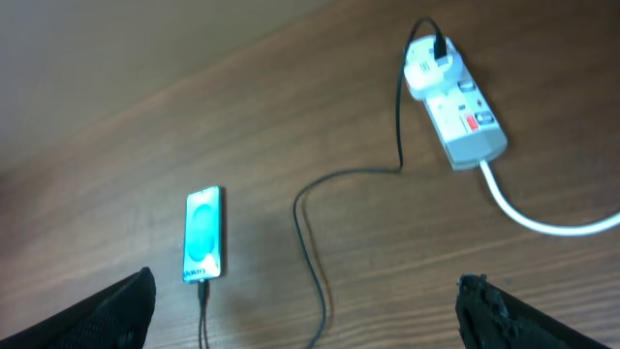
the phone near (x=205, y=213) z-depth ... 50.1 cm
